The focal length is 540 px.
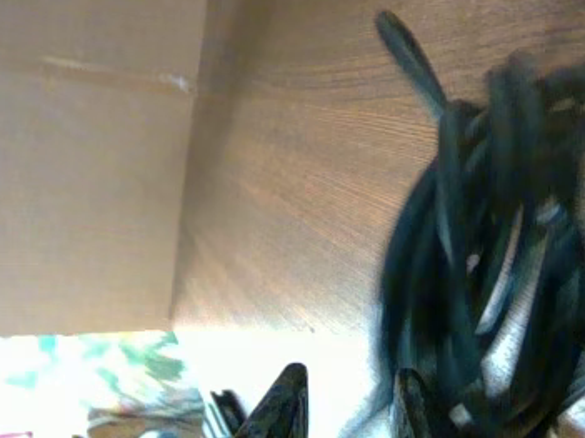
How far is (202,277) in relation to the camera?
30.00 inches

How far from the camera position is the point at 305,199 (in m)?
0.448

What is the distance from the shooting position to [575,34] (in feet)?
0.670

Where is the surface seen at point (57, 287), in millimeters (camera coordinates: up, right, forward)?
(-104, -356, 876)

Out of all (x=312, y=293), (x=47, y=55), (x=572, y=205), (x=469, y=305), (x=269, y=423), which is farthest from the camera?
(x=47, y=55)

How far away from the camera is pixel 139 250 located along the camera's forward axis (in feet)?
2.986

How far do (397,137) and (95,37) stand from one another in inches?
24.88

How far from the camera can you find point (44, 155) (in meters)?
0.822

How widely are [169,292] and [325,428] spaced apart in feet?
1.980

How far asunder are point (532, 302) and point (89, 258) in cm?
80.5

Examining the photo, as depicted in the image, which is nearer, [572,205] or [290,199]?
[572,205]

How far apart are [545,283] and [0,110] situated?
79.6 cm

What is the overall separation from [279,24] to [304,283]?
0.265 meters

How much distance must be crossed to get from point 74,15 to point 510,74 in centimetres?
72.0

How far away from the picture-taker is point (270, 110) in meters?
0.541

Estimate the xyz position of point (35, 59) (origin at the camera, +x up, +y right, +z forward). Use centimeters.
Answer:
(22.3, -35.3, 78.6)

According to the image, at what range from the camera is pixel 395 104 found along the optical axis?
12.93 inches

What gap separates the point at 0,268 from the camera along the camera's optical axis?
2.744ft

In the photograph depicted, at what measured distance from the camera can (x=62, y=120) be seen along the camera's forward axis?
819 mm

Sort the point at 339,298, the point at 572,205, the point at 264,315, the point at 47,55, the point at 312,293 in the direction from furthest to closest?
the point at 47,55 → the point at 264,315 → the point at 312,293 → the point at 339,298 → the point at 572,205

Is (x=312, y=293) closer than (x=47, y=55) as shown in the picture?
Yes

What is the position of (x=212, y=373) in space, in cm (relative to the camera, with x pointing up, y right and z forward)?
(-18.9, -9.5, 68.2)
